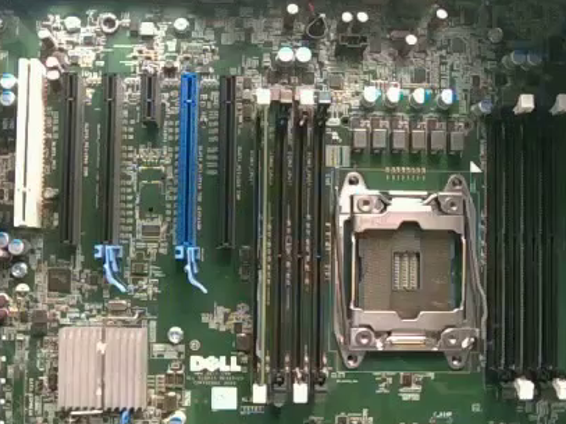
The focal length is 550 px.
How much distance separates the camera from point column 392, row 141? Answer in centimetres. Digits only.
30.0

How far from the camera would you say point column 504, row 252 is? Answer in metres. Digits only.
0.304

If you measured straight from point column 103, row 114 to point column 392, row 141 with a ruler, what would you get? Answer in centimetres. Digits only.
15.5

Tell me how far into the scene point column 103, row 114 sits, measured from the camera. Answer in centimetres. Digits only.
28.9

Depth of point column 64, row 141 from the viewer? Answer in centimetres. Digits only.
28.1

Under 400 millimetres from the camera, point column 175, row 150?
yes

